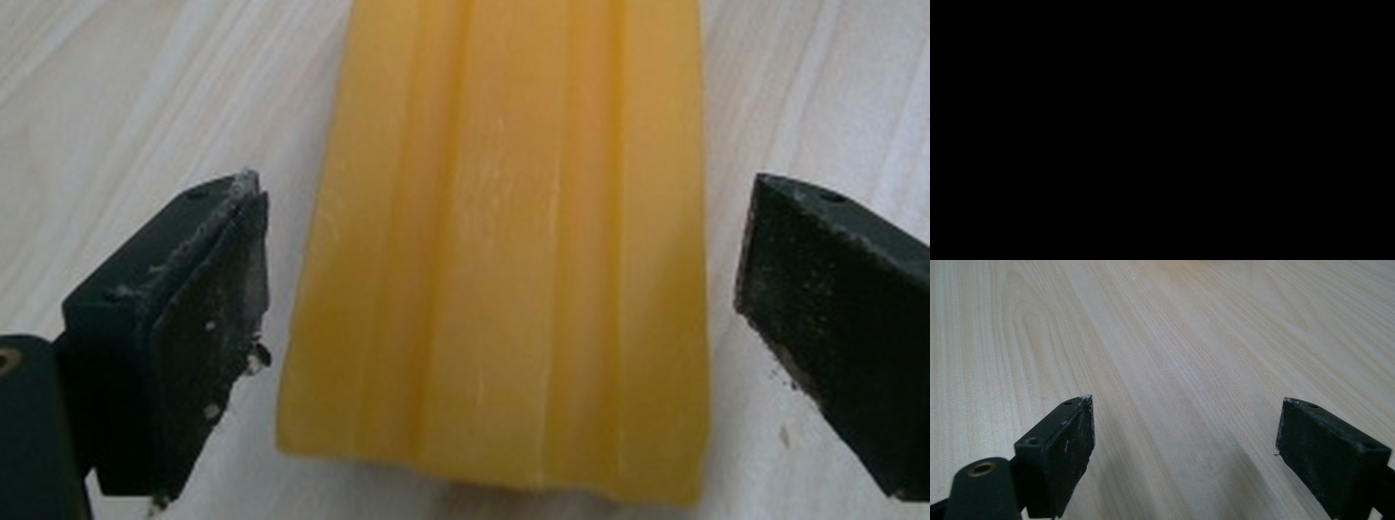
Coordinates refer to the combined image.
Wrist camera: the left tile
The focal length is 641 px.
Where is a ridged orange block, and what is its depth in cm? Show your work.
Location: (507, 215)
Endpoints: (316, 201), (704, 224)
Size in the image = sqrt((704 - 316)^2 + (224 - 201)^2) = 389 px
Physical size ≈ 6.9 cm
Depth = focal length * physical size / size in the image = 641 * 6.9 / 389 = 11.4 cm
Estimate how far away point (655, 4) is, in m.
0.125
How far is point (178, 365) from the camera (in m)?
0.069
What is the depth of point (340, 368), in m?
0.106
